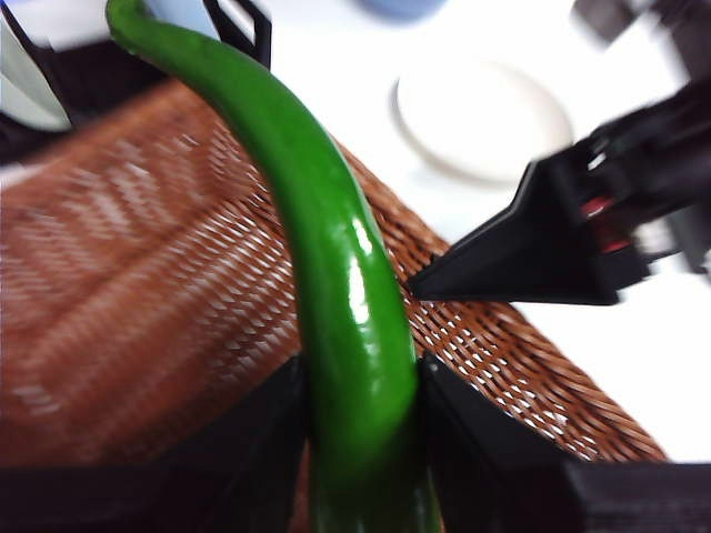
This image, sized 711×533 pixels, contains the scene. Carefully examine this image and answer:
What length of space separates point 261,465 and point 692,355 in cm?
46.9

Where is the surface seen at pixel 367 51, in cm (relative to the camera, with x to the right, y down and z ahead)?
(0.4, -26.1, 61.0)

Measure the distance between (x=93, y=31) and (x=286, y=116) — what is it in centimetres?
53.5

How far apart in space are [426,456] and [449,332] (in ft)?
0.681

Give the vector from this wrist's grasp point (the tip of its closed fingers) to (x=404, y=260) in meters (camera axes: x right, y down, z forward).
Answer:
(0.025, -0.031, 0.173)

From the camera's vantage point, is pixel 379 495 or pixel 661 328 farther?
pixel 661 328

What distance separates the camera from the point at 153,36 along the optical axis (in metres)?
0.173

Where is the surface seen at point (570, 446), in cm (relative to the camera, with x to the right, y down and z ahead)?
(12.1, 10.5, 29.6)

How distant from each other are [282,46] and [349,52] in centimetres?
7.8

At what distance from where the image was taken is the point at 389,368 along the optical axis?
11.2 centimetres

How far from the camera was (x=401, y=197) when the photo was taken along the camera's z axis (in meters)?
0.487

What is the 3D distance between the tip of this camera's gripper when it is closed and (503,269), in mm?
104

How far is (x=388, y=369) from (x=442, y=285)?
4.61 inches

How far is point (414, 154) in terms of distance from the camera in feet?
1.723

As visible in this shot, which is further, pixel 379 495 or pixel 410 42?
pixel 410 42

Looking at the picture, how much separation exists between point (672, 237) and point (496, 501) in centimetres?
16.4

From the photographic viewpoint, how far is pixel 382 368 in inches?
4.40

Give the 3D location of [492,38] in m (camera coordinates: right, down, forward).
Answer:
(0.171, -0.306, 0.675)

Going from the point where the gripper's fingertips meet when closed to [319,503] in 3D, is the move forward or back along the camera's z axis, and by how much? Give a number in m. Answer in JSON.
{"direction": "back", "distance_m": 0.020}

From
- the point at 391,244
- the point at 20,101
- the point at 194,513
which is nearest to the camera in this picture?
the point at 194,513

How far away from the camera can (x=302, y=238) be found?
0.388ft

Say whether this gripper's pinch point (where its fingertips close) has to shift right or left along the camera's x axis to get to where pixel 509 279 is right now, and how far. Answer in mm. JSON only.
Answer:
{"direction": "right", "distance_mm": 62}

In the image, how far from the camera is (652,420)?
406 mm

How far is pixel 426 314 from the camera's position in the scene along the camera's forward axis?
0.326 meters

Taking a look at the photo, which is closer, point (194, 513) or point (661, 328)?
point (194, 513)

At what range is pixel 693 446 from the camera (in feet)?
1.316

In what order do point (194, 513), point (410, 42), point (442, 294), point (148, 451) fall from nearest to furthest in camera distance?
point (194, 513)
point (442, 294)
point (148, 451)
point (410, 42)
